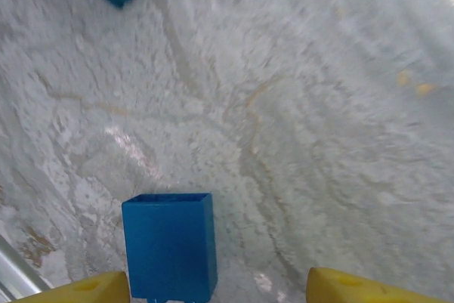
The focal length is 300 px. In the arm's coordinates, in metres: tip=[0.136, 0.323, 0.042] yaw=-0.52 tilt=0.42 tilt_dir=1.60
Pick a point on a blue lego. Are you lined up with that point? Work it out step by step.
Blue lego: at (170, 248)
Going straight down, the gripper lands at: (232, 254)
Offset right in the picture ≈ -0.020 m
Offset up in the picture ≈ 0.006 m
Picture right, in the arm's axes = (cos(yaw), sin(yaw)) = (cos(-0.52), sin(-0.52)) = (0.868, -0.497)
Picture up, in the arm's axes = (-sin(yaw), cos(yaw)) = (0.497, 0.868)
Move = offset right × picture right + offset up × picture up = -0.020 × (0.868, -0.497) + 0.006 × (0.497, 0.868) = (-0.014, 0.015) m
Goal = tip + move = (0.136, 0.323) + (-0.014, 0.015) = (0.122, 0.338) m
Length of the move = √((-0.014)² + 0.015²) = 0.021 m
Lined up (within 0.02 m)? 0.021 ≥ 0.02, so no
